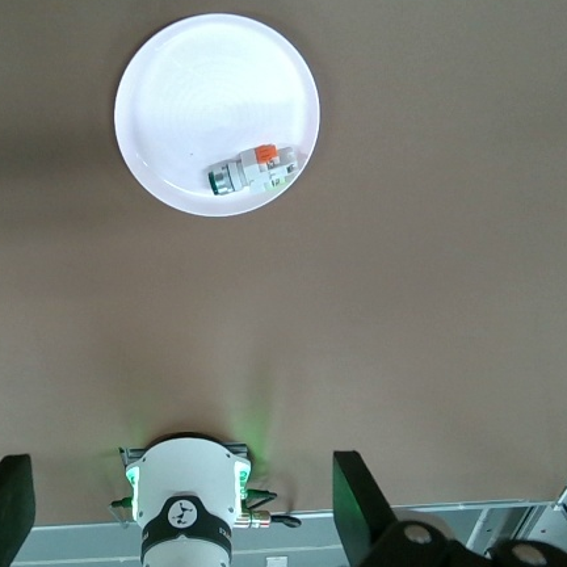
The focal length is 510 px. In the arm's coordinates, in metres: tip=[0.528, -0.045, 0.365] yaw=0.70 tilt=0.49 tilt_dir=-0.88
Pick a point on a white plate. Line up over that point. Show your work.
White plate: pixel (218, 87)
Spot straight below the gripper: (200, 113)
Offset right in the picture ≈ 0.017 m
Offset up in the picture ≈ 0.023 m
Picture right, in the arm's axes = (cos(yaw), sin(yaw)) = (cos(0.70), sin(0.70)) = (0.765, 0.644)
Picture up, in the arm's axes = (-sin(yaw), cos(yaw)) = (-0.644, 0.765)
Move = offset right × picture right + offset up × picture up = 0.017 × (0.765, 0.644) + 0.023 × (-0.644, 0.765) = (-0.002, 0.029) m
Goal = tip + move = (0.528, -0.045) + (-0.002, 0.029) = (0.526, -0.016) m
Distance to move = √((-0.002)² + 0.029²) = 0.029 m
Lined up before moving (within 0.02 m)? 0.029 ≥ 0.02, so no
